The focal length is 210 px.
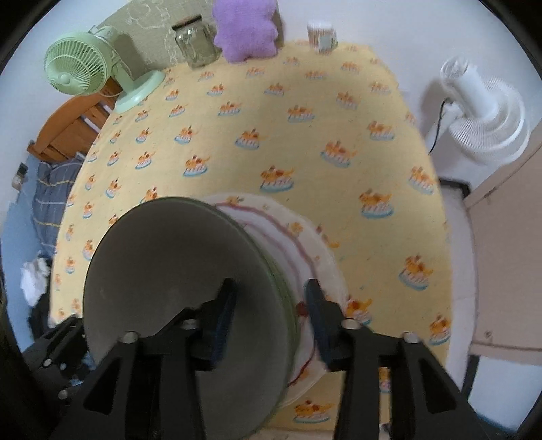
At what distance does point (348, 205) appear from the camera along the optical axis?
0.210 m

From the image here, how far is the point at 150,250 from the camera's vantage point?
117mm

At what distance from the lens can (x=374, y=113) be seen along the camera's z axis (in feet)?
0.800

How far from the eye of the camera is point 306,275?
14.9 centimetres

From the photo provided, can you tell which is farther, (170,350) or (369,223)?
(369,223)

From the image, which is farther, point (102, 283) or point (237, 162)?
point (237, 162)

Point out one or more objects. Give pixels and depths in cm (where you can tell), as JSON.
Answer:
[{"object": "white fan", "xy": [480, 118]}, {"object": "small pot", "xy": [322, 37]}, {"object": "yellow cloth", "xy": [271, 118], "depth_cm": 26.5}, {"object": "green fan", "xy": [84, 64]}, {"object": "purple plush toy", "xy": [247, 30]}, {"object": "glass jar", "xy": [196, 40]}]

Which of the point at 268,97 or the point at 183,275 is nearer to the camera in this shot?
the point at 183,275

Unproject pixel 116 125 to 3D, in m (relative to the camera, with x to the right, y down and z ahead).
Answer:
(-0.378, -0.262, 0.359)

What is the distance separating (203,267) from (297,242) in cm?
7.4

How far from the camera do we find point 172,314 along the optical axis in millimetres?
125

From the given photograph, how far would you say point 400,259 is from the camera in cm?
18.4

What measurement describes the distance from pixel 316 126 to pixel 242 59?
0.277 meters

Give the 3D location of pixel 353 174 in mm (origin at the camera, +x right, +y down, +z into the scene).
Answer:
(96, -67, 221)

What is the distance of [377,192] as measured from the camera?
209 millimetres

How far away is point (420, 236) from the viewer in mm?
186

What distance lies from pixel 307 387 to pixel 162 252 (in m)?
0.147

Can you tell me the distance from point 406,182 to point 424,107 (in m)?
0.557
